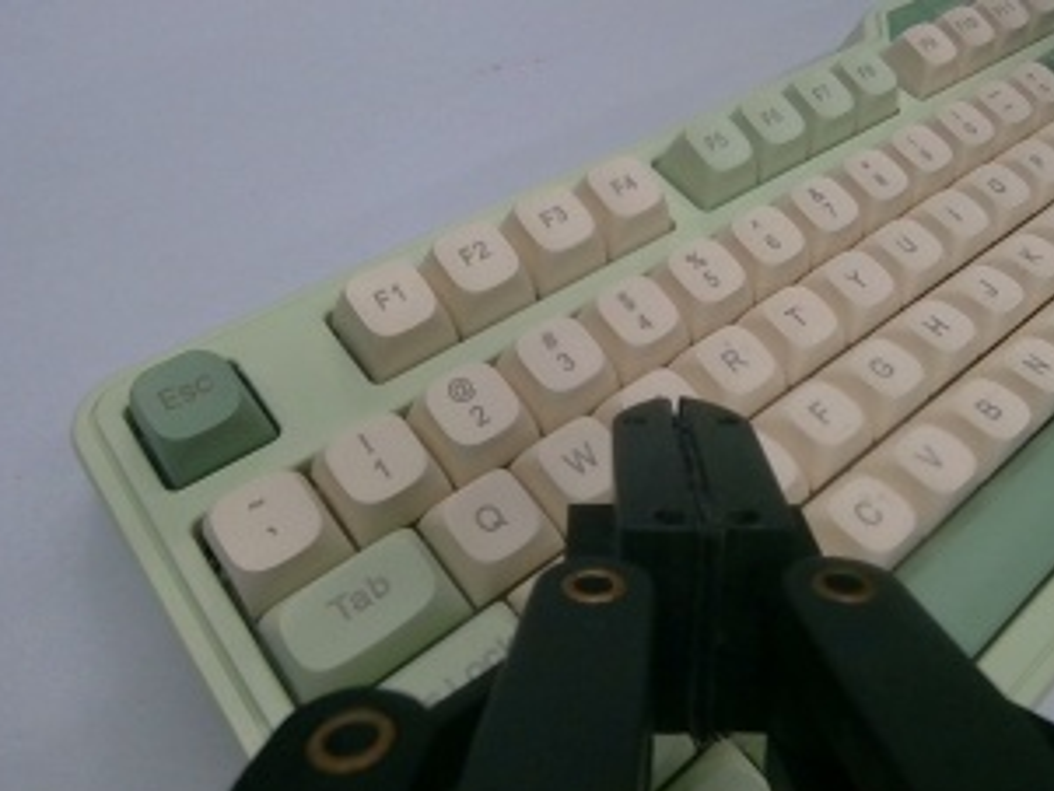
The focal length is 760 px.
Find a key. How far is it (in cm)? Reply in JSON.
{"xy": [271, 533], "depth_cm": 11.5}
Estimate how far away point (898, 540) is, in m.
0.128
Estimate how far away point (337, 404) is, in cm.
13.7
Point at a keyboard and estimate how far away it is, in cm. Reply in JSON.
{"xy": [968, 253], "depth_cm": 17.7}
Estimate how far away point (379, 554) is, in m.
0.117
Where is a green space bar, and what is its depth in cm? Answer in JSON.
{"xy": [989, 554], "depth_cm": 13.0}
